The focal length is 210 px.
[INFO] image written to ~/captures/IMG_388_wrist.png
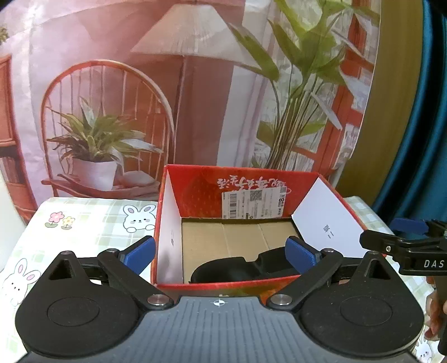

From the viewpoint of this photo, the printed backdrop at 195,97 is 0.41 m away.
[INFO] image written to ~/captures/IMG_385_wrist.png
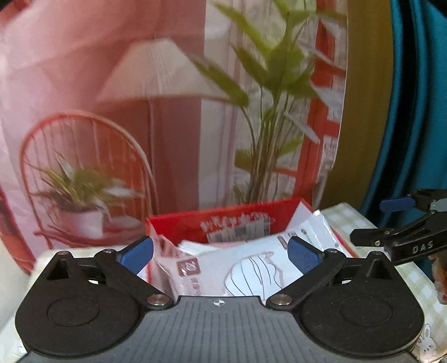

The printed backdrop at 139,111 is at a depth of 0.38 m.
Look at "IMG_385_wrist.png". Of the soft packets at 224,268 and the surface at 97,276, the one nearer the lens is the surface at 97,276.
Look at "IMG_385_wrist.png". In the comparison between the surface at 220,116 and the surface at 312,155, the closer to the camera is the surface at 220,116.
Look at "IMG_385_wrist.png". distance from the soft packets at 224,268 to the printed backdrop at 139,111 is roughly 0.33 m
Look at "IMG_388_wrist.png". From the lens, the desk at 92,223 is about 0.36 m away.
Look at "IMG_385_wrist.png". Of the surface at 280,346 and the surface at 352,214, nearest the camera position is the surface at 280,346.
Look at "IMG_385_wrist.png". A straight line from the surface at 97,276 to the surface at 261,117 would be 0.46 m long.
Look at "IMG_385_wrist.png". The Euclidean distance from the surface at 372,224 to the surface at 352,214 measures 0.08 m.
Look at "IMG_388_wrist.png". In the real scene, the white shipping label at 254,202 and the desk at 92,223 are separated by 0.33 m, point to point.
